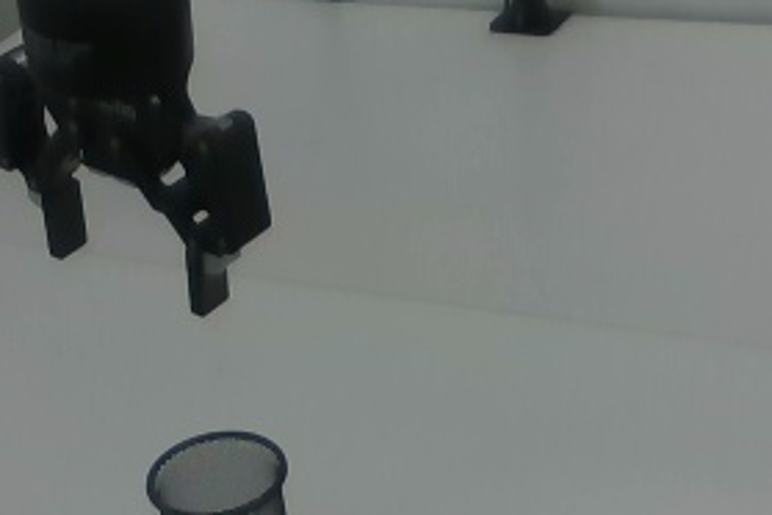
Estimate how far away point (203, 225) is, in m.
0.762
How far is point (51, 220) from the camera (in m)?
0.824
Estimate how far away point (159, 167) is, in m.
0.757
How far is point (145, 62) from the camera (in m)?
0.718
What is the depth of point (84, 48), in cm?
70.8
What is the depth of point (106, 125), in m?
0.760
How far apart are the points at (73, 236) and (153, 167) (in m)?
0.102
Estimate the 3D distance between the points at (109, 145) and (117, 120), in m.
0.012
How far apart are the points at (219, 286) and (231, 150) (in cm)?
7.6
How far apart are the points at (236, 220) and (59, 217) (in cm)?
12.3
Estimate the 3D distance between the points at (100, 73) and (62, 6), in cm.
3.3
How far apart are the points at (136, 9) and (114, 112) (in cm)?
6.2
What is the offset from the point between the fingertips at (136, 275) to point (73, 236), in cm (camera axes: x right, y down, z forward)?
-3.4, -2.0, 1.9
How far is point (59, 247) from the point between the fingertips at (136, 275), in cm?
4.4
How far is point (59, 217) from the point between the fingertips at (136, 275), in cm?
4.9
